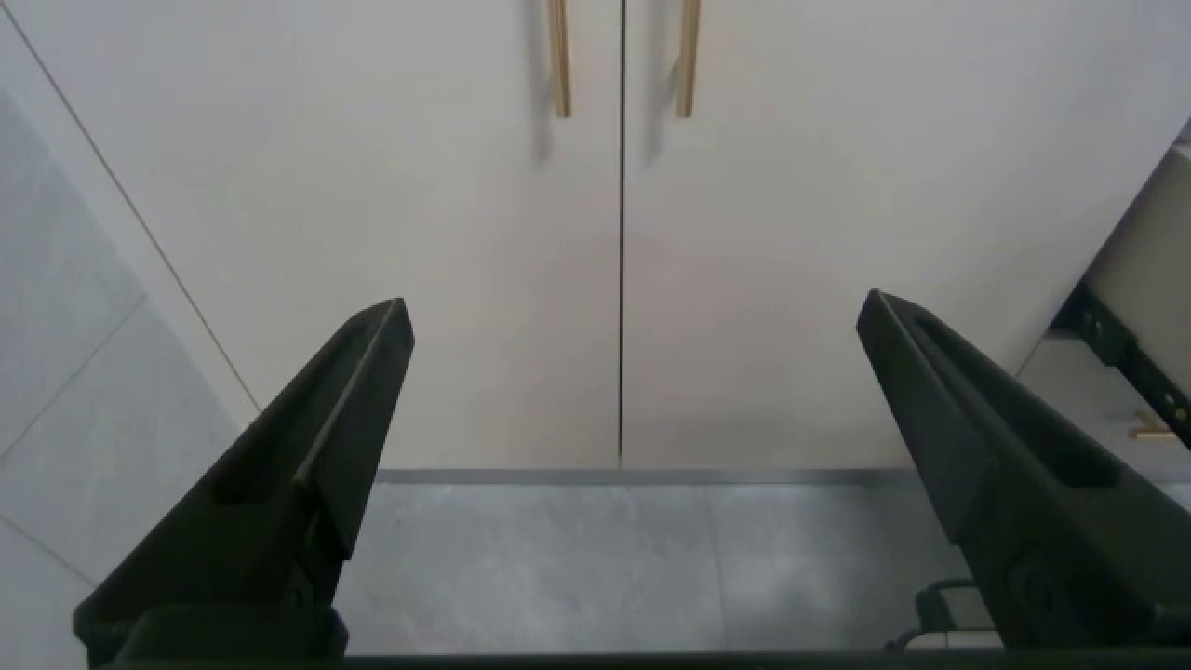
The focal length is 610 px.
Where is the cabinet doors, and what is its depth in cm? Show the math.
Pixel: (782, 261)
Opposite edges: (626, 234), (1108, 234)
Size in pixels = 1108 − 626 = 482 px
Physical size ≈ 36.3 cm
Distance from the camera = focal length × physical size ÷ size in pixels = 610 × 36.3 ÷ 482 = 45.9 cm
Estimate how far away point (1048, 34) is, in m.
0.345
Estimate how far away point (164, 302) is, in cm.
48.6
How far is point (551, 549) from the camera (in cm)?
75.0
